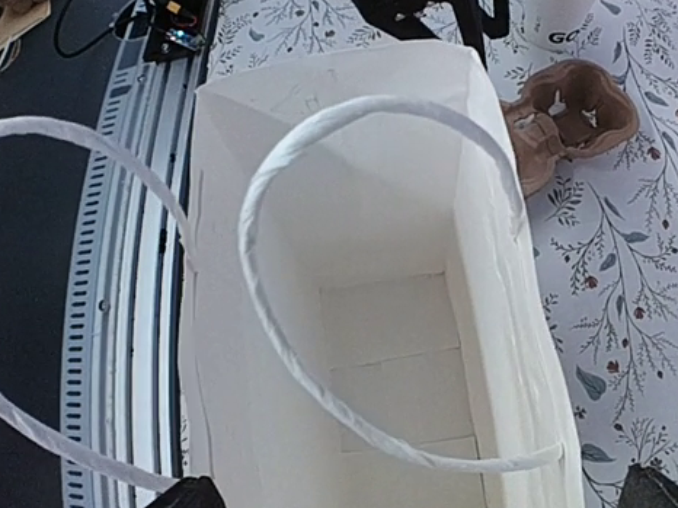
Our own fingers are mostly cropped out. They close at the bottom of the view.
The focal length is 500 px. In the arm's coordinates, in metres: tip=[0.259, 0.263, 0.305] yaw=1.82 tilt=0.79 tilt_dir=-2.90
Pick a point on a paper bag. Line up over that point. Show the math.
Paper bag: at (395, 277)
Spot straight below the gripper: (415, 446)
Error right in the image: about -0.014 m
Error up in the image: about 0.140 m
Image right, in the arm's axes = (cos(yaw), sin(yaw)) = (cos(1.82), sin(1.82)) = (-0.247, 0.969)
Image up, in the arm's axes = (-sin(yaw), cos(yaw)) = (-0.969, -0.247)
Move = error right * image right + error up * image up = -0.014 * (-0.247, 0.969) + 0.140 * (-0.969, -0.247) = (-0.132, -0.048) m
New position = tip + move = (0.259, 0.263) + (-0.132, -0.048) = (0.127, 0.215) m
Distance to move = sqrt((-0.132)^2 + (-0.048)^2) = 0.140 m
Lined up before the move (within 0.02 m)? 0.140 >= 0.02, so no
